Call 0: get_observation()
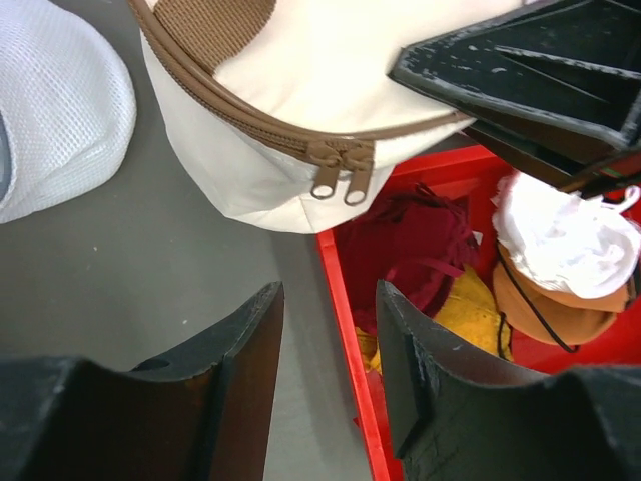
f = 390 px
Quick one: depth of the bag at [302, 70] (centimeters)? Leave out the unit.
13.7

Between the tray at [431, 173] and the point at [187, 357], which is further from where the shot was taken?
tray at [431, 173]

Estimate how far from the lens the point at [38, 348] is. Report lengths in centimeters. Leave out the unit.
34.7

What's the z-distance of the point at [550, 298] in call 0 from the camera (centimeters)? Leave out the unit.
40.3

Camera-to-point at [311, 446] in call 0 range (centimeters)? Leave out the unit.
39.0

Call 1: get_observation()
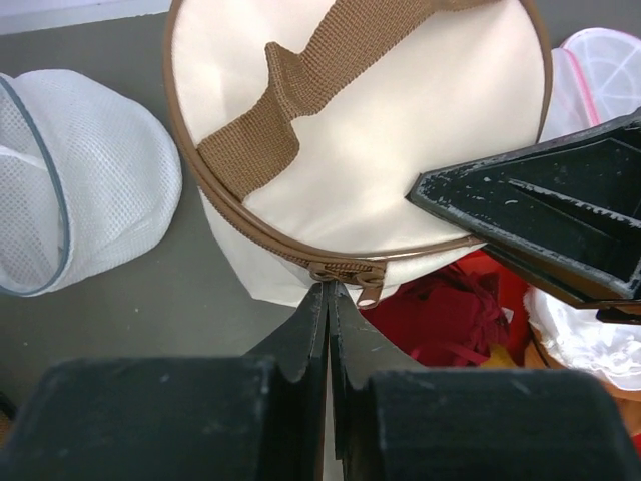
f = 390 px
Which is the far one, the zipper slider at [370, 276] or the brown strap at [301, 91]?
zipper slider

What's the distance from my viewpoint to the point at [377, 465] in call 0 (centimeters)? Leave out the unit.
32.4

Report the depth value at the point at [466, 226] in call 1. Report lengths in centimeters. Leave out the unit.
15.7

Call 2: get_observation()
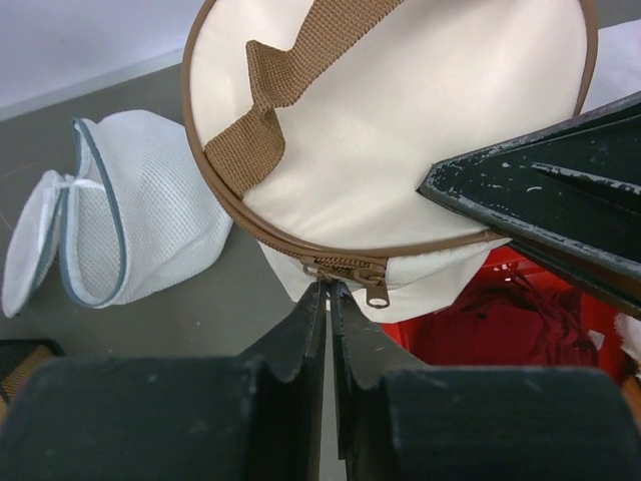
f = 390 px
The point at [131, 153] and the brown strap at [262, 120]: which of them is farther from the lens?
point at [131, 153]

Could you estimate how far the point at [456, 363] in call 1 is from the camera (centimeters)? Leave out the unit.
31.4

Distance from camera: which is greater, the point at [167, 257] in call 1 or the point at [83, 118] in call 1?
point at [167, 257] in call 1

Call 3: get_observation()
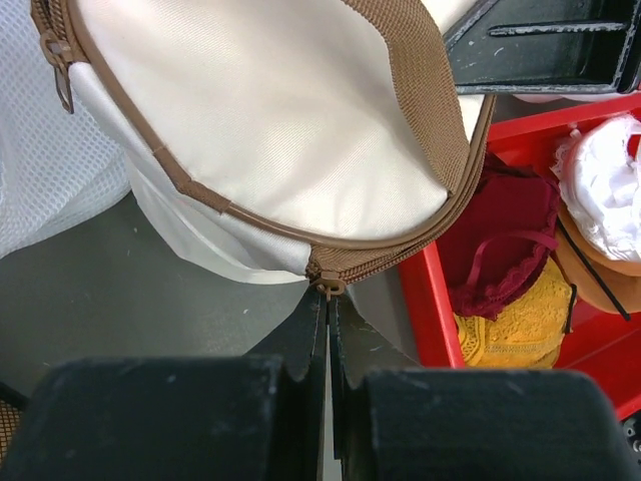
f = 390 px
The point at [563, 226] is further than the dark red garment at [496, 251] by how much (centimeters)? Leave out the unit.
8.5

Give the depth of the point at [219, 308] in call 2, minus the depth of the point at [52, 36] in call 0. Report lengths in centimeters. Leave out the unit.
12.4

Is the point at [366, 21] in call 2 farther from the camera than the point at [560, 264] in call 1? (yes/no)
No

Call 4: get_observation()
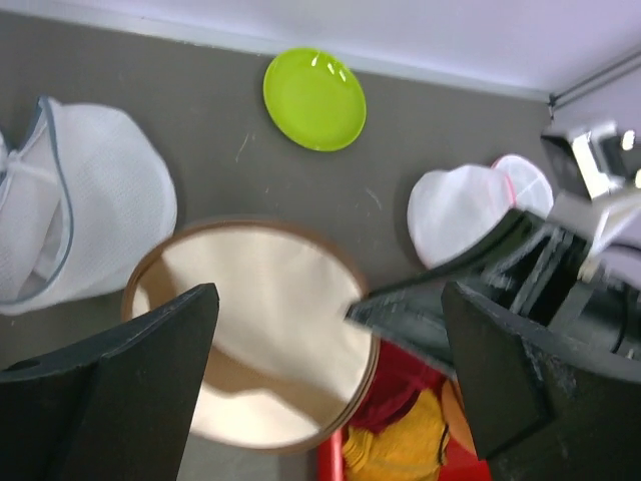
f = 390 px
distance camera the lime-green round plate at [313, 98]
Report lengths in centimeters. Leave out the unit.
54.8

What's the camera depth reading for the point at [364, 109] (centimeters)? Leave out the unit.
56.5

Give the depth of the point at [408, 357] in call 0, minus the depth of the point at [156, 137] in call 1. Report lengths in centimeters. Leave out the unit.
-28.9

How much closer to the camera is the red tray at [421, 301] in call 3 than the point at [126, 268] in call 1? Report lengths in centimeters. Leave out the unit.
6.4

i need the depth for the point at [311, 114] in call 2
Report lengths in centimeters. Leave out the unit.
15.6

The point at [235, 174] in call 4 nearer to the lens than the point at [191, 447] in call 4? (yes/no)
No

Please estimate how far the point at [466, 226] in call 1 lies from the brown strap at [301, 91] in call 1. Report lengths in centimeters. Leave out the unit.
8.3

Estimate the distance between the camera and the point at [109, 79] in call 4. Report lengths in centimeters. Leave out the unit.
44.9

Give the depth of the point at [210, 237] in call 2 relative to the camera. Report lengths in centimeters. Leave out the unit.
39.2

